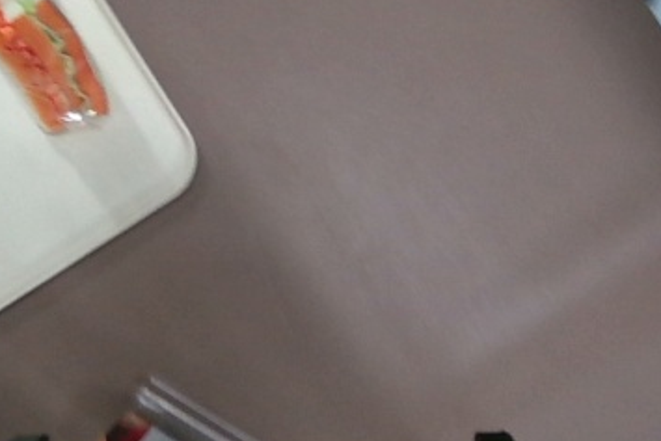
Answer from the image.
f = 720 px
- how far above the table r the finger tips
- The tips are 35.2 cm up.
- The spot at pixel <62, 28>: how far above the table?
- It's 1.9 cm up.
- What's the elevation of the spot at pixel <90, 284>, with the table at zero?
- It's 0.0 cm up.
